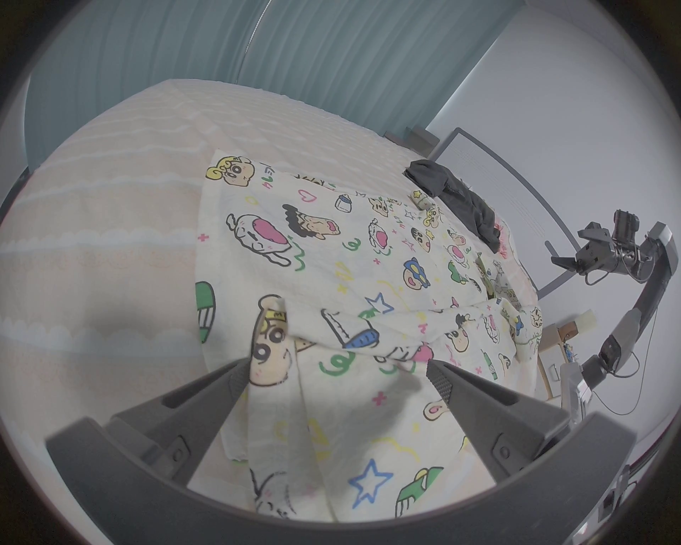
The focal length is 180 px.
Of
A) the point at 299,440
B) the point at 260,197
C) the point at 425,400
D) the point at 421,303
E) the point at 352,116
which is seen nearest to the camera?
the point at 299,440

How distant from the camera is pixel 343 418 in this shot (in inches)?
2.96

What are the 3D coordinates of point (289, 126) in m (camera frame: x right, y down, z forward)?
(-0.120, -0.348, 0.358)

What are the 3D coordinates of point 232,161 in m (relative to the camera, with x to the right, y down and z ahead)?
(-0.107, -0.110, 0.150)

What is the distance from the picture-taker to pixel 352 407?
7.9 cm

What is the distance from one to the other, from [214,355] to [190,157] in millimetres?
219

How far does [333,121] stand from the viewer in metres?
0.648

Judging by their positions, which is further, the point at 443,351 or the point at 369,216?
the point at 369,216

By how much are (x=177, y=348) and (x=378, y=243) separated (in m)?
0.201

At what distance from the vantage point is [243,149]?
205mm

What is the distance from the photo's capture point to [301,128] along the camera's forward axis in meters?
0.382

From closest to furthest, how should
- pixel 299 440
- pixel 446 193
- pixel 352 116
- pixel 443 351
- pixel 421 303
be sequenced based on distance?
pixel 299 440
pixel 443 351
pixel 421 303
pixel 446 193
pixel 352 116

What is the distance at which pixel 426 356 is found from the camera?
10.3 cm

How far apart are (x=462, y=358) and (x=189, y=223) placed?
0.255m

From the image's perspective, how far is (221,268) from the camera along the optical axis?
10.5cm

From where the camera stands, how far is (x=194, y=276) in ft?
0.322

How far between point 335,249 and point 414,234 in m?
0.167

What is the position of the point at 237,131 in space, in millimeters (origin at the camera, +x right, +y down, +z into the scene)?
(-170, -235, 234)

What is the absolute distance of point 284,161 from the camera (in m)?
0.232

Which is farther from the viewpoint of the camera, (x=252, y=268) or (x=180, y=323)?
(x=252, y=268)

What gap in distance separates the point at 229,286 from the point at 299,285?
0.145ft

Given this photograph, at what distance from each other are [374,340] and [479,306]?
220 millimetres

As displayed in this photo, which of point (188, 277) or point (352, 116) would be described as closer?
point (188, 277)
